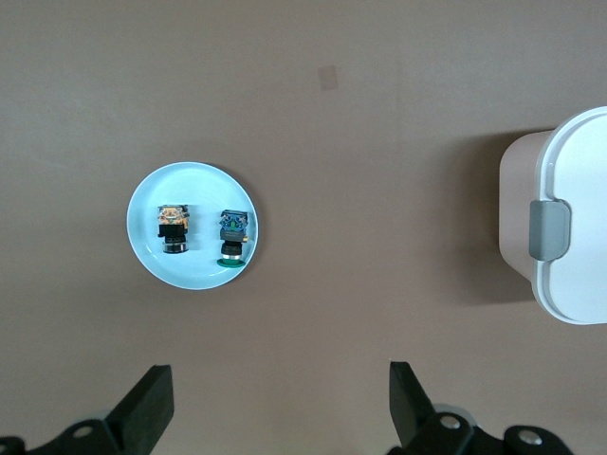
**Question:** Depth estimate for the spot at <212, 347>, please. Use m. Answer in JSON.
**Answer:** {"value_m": 0.578}

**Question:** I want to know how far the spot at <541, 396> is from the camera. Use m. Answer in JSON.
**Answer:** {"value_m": 0.599}

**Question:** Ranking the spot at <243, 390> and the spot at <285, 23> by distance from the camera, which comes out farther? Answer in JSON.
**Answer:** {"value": "spot at <243, 390>"}

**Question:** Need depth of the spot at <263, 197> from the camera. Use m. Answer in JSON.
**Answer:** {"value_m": 0.525}

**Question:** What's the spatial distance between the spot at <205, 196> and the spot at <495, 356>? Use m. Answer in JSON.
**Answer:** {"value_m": 0.514}

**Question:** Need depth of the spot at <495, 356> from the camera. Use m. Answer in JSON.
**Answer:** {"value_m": 0.582}

